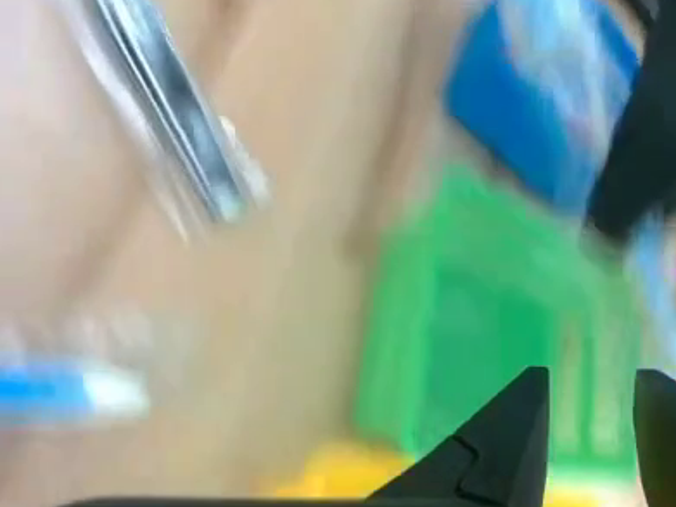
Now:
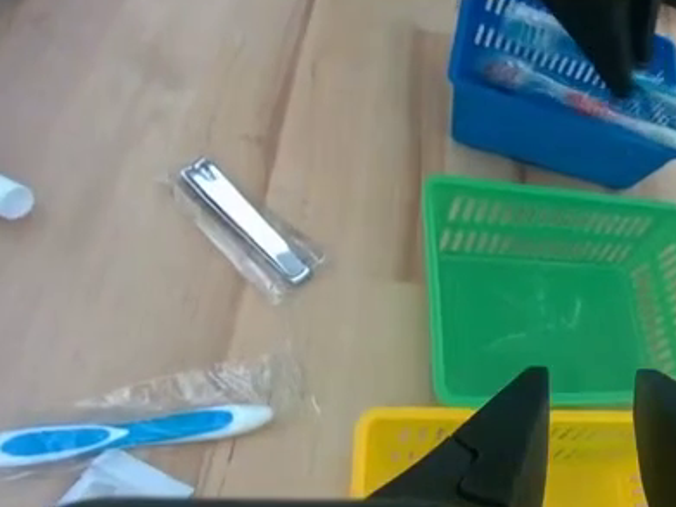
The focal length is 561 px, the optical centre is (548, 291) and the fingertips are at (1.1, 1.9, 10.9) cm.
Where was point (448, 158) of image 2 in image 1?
[431, 123]
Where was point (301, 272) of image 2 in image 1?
[230, 207]
